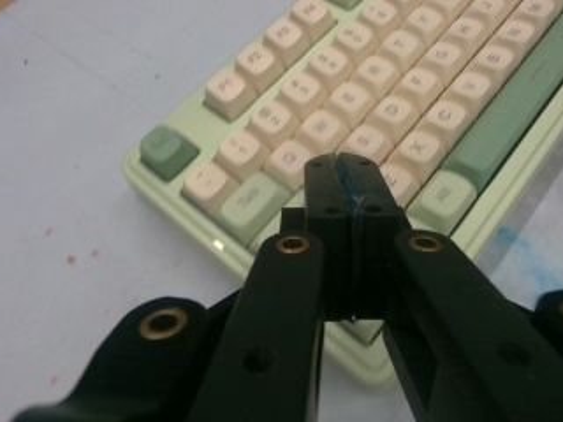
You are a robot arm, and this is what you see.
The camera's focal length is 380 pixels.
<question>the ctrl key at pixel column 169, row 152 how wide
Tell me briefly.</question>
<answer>Close to 0.019 m.</answer>
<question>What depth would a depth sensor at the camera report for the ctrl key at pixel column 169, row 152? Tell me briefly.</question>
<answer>0.155 m.</answer>
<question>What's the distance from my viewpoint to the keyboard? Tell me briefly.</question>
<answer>Somewhere near 0.162 m.</answer>
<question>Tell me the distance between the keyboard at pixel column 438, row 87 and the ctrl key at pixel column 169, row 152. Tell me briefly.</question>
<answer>Approximately 0.115 m.</answer>
